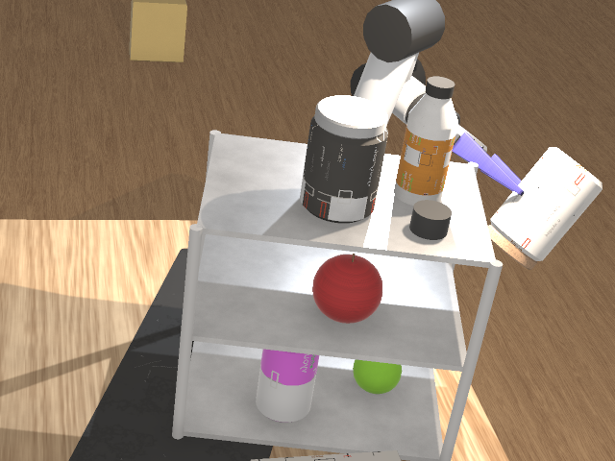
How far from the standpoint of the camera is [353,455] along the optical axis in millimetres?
1199

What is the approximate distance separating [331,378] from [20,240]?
0.51 metres

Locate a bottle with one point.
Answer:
[428, 144]

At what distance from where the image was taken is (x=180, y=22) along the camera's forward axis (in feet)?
12.14

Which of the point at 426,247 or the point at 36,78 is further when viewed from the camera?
the point at 36,78

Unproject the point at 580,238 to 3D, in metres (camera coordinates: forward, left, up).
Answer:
(3.096, -0.773, -0.023)

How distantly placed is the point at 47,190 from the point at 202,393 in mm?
1738

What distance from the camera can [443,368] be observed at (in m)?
1.22

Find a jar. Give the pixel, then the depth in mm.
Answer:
(344,158), 1124 mm

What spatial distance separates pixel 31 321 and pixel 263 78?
2.43 meters

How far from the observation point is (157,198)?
9.793 feet

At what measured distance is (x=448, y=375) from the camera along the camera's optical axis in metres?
1.44

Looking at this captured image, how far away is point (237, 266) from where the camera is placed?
4.354ft

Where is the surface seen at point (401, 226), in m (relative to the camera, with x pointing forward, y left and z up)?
(1.183, -0.101, 0.005)

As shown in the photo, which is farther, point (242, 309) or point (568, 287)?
point (568, 287)

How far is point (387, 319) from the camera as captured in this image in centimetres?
127.3

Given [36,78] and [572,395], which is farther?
[36,78]

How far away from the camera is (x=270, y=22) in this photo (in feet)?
13.83

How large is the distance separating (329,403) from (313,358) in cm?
10.7
